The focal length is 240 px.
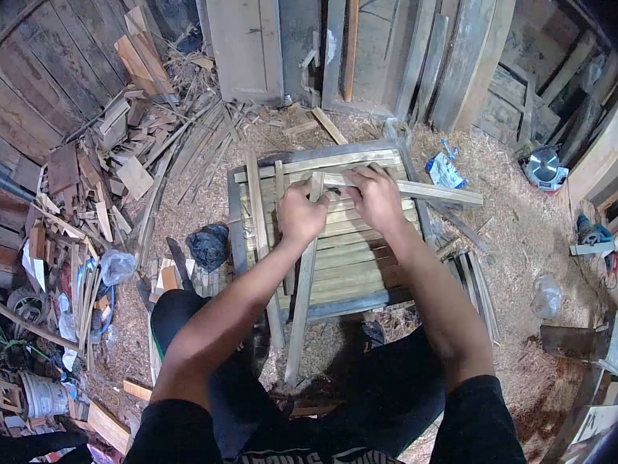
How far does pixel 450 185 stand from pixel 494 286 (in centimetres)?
42.5

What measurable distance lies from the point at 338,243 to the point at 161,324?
0.35 metres

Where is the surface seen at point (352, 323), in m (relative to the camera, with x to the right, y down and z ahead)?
(0.142, 0.289, 0.726)

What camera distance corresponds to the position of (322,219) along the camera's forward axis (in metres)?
0.39

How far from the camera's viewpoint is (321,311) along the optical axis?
1.410ft

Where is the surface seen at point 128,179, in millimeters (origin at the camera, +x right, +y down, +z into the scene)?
(-868, -261, 921)

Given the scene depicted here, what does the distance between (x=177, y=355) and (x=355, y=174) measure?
40.1cm

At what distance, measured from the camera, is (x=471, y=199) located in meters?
0.43

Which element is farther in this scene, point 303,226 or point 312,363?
point 312,363

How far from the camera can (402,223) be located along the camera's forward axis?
39.3cm

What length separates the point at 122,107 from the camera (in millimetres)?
873

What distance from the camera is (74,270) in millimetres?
785

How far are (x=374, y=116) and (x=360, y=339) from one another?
0.85 metres

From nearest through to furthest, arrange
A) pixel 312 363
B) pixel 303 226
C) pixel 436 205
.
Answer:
1. pixel 303 226
2. pixel 312 363
3. pixel 436 205

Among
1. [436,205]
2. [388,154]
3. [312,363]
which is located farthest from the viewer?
[436,205]

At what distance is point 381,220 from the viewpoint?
15.37 inches

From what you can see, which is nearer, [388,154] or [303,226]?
[303,226]

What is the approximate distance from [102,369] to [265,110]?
1.51 m

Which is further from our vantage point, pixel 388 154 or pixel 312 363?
pixel 312 363

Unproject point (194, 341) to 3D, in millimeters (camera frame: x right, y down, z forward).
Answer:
(-144, 139, 263)

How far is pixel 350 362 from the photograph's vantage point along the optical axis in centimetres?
65.2

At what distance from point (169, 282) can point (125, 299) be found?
33.7 cm

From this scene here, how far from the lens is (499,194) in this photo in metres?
0.78
